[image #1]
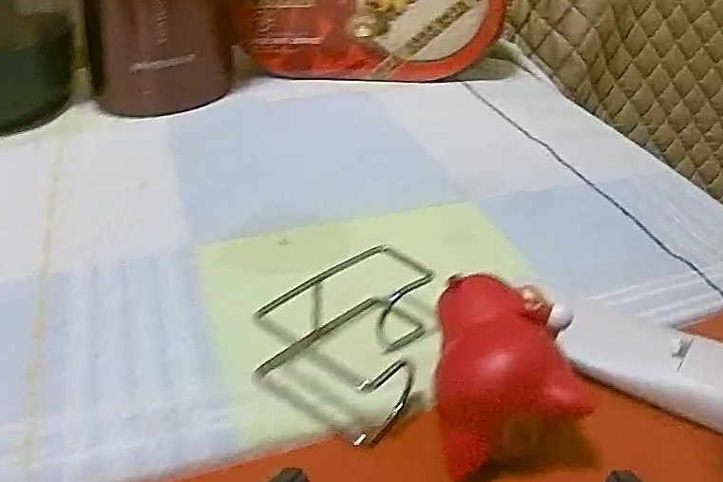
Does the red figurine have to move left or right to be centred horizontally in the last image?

left

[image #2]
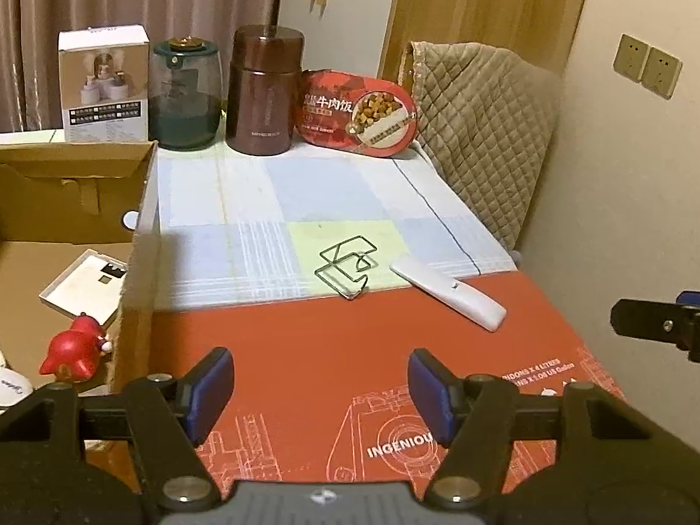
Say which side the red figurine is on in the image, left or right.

left

